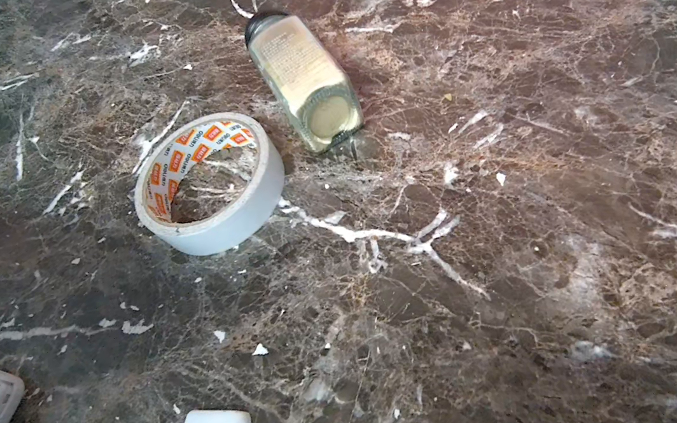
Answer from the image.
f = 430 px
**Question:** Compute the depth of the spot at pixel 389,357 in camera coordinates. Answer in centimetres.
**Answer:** Approximately 21.1 centimetres.

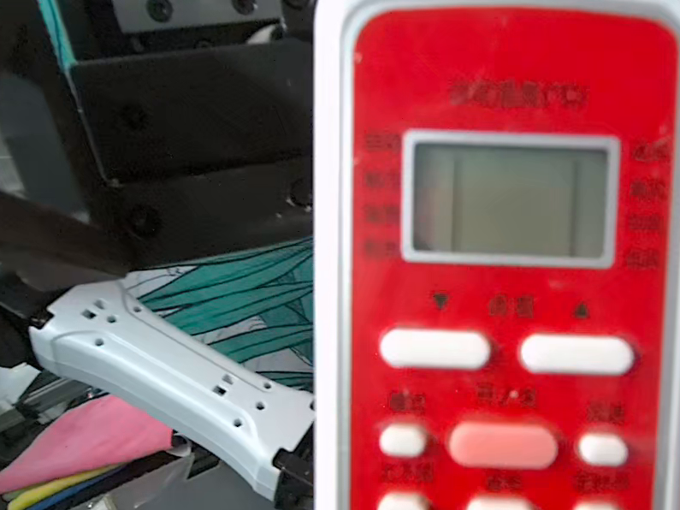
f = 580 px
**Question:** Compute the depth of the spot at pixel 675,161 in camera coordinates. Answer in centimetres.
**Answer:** Approximately 6.6 centimetres.

